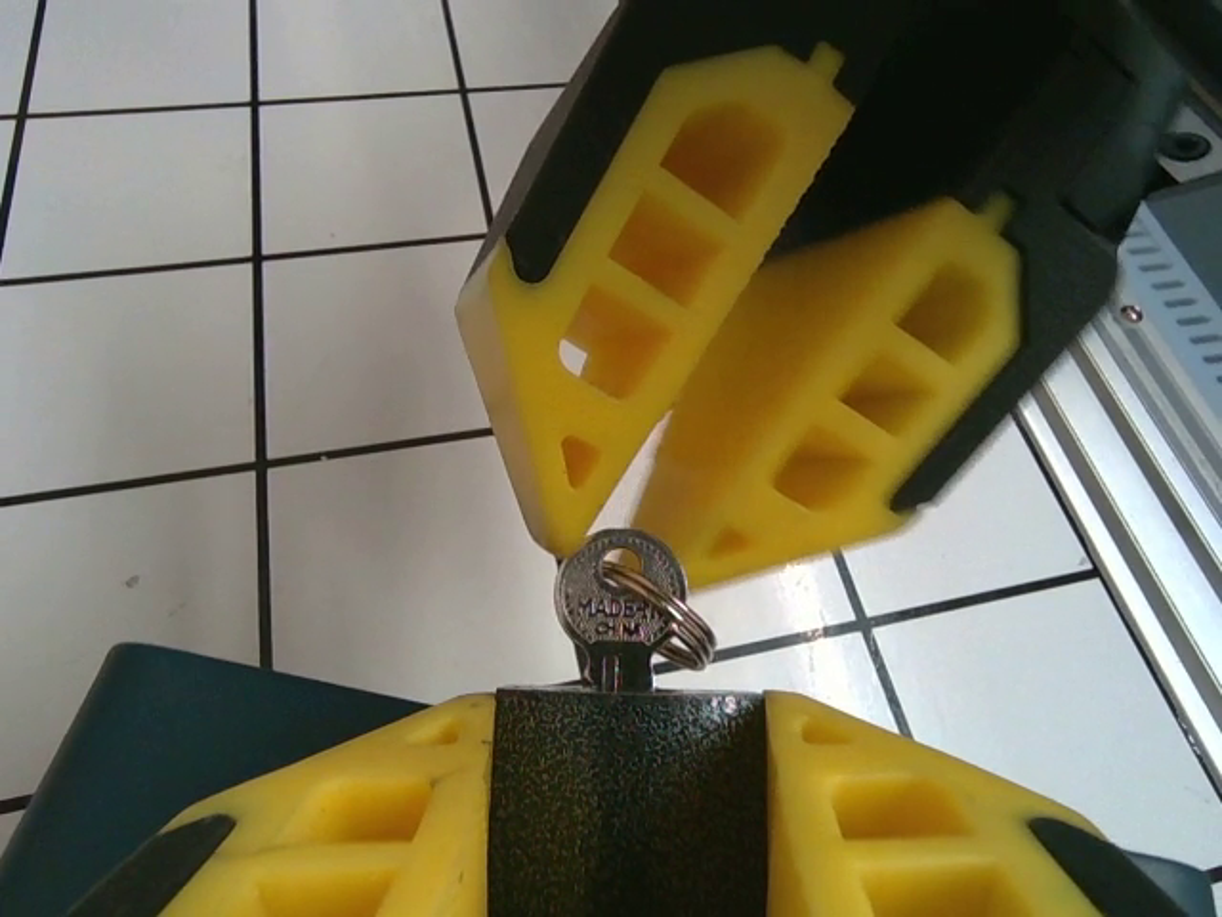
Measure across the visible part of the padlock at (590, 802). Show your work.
Actual span ~ 2.6 cm
Endpoints: (491, 802), (766, 802)
Span in pixels = 766 - 491 = 275 px
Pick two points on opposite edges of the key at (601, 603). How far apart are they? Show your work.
Actual span ~ 1.5 cm
Endpoints: (557, 588), (670, 628)
Span in pixels = sqrt((670 - 557)**2 + (628 - 588)**2) = 120 px
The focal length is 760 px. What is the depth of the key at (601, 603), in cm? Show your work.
Depth = focal length * actual span / span in pixels = 760 * 1.5 / 120 = 9.5 cm
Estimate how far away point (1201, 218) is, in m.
0.390
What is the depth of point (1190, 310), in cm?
35.5
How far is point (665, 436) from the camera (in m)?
0.121
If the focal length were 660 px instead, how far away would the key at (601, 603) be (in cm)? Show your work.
Depth = focal length * actual span / span in pixels = 660 * 1.5 / 120 = 8.2 cm
